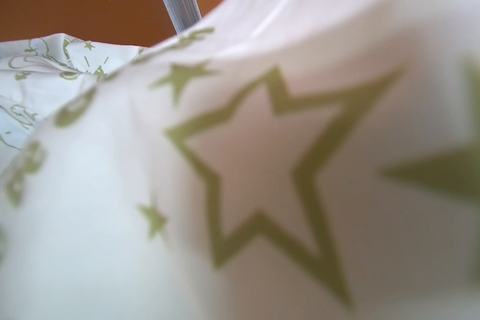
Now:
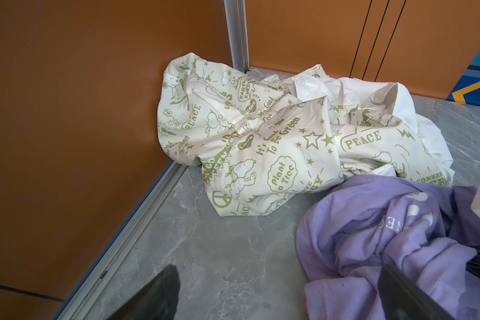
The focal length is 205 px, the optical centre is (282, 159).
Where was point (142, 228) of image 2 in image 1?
out of view
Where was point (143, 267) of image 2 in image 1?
out of view
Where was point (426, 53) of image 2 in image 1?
out of view
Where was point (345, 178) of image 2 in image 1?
out of view
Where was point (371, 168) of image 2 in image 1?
out of view
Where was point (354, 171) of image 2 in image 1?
out of view
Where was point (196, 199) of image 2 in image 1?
out of view
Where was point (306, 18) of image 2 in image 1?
out of view
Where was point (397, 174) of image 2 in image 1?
out of view
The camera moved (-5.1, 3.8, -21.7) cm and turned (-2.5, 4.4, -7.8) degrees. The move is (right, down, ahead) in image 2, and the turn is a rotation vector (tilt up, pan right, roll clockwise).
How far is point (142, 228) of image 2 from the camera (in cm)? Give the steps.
Match in image 1: out of view, so can't triangulate
Depth ~ 31.6 cm
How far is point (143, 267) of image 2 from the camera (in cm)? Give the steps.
Match in image 1: out of view, so can't triangulate
Depth ~ 28.2 cm
